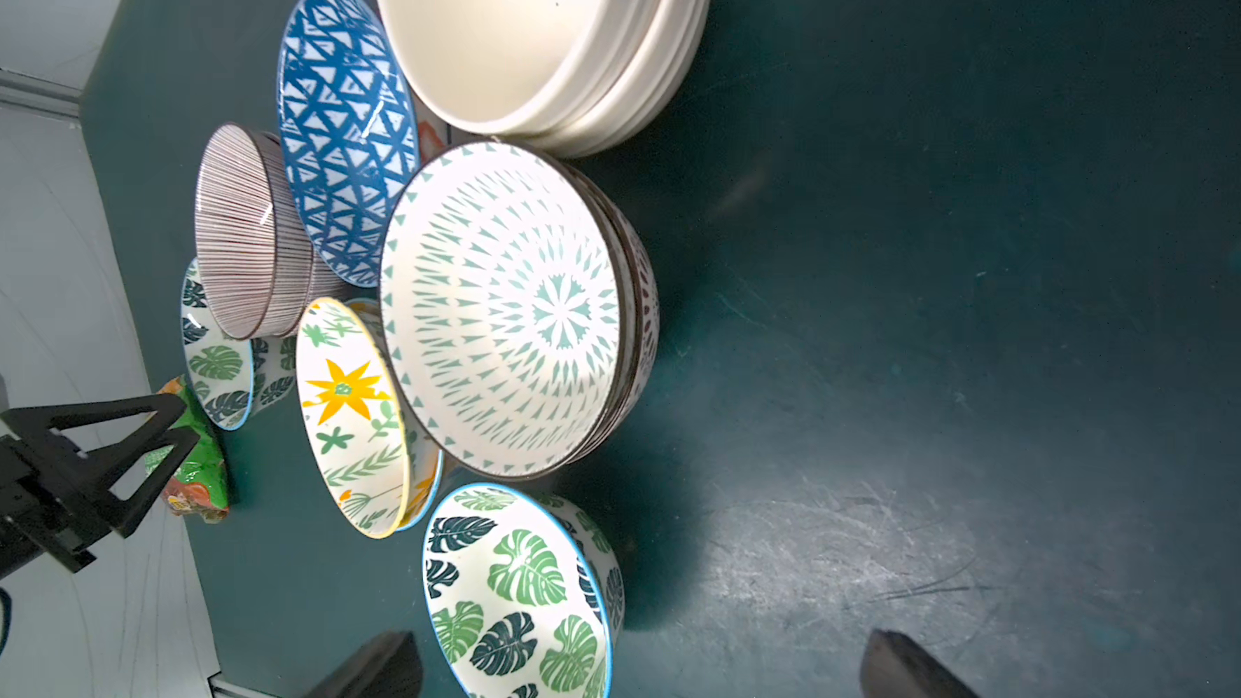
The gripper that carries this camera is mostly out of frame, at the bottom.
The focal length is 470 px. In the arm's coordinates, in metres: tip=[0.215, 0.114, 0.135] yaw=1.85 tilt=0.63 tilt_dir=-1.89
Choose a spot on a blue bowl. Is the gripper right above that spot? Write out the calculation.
Blue bowl: pixel (342, 95)
Where the gripper would land: (781, 488)
Offset right in the picture ≈ -0.222 m
Offset up in the picture ≈ 0.177 m
Picture right, in the arm's axes = (cos(yaw), sin(yaw)) = (cos(1.85), sin(1.85)) = (-0.276, 0.961)
Picture up, in the arm's axes = (-sin(yaw), cos(yaw)) = (-0.961, -0.276)
Move = offset right × picture right + offset up × picture up = -0.222 × (-0.276, 0.961) + 0.177 × (-0.961, -0.276) = (-0.109, -0.262) m
New position = tip + move = (0.215, 0.114) + (-0.109, -0.262) = (0.106, -0.148) m
Distance to move = √((-0.109)² + (-0.262)²) = 0.284 m
Lined up (within 0.02 m)? 0.284 ≥ 0.02, so no
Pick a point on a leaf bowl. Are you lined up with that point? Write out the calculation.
Leaf bowl: pixel (524, 586)
Where the gripper would land: (781, 488)
Offset right in the picture ≈ -0.131 m
Offset up in the picture ≈ -0.070 m
Picture right, in the arm's axes = (cos(yaw), sin(yaw)) = (cos(1.85), sin(1.85)) = (-0.276, 0.961)
Picture up, in the arm's axes = (-sin(yaw), cos(yaw)) = (-0.961, -0.276)
Move = offset right × picture right + offset up × picture up = -0.131 × (-0.276, 0.961) + (-0.070) × (-0.961, -0.276) = (0.103, -0.107) m
New position = tip + move = (0.215, 0.114) + (0.103, -0.107) = (0.318, 0.007) m
Distance to move = √(0.103² + (-0.107)²) = 0.149 m
Lined up (within 0.02 m)? 0.149 ≥ 0.02, so no
